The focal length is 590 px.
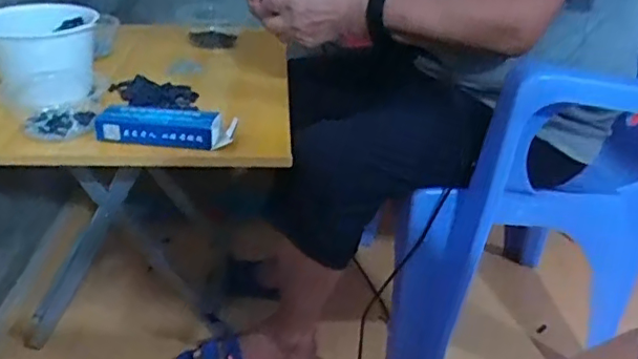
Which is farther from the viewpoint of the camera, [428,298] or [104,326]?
[104,326]

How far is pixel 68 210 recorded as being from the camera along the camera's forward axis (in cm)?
122.2

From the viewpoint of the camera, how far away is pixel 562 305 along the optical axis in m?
1.089

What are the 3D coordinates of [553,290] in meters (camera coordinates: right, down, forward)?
(0.447, 0.211, 1.117)

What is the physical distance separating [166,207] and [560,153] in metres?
0.717

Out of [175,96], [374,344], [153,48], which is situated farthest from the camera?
[374,344]

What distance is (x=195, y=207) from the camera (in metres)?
1.141

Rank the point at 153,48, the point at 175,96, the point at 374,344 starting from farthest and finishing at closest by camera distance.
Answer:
the point at 374,344
the point at 153,48
the point at 175,96

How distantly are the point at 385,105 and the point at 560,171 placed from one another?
0.268 metres

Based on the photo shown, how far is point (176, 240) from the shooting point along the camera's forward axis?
1143 millimetres

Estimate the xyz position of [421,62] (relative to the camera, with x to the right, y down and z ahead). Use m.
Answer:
(0.121, -0.138, 0.693)

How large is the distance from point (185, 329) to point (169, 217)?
0.216 meters

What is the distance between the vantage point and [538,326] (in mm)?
1074

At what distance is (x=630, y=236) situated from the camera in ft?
3.213

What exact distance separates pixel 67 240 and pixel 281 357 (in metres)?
0.552

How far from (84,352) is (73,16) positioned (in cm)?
66.7

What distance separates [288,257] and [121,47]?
48.5 cm

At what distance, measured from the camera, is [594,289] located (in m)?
1.015

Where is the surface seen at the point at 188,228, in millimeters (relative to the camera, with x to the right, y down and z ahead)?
(-257, 96, 1152)

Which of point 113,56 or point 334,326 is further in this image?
point 334,326

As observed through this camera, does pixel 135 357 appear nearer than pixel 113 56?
No

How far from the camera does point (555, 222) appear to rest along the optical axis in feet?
2.743

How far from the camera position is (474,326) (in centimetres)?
106.4
